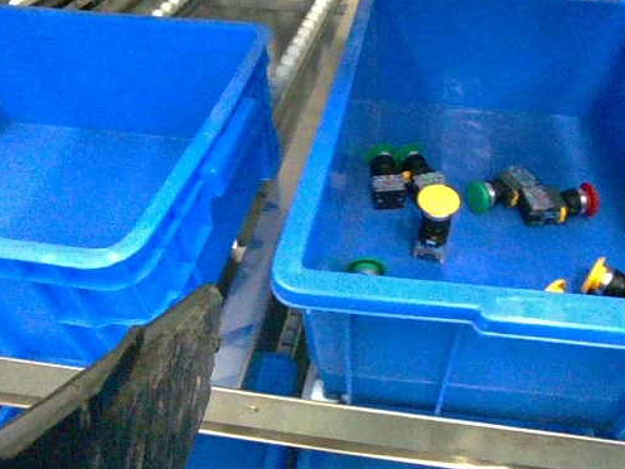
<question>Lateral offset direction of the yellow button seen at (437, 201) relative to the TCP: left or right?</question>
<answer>Right, I think.</answer>
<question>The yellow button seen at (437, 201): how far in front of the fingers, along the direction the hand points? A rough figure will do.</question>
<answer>Around 13 in to go.</answer>
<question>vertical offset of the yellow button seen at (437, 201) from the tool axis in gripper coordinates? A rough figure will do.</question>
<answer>Move 7 in down.</answer>
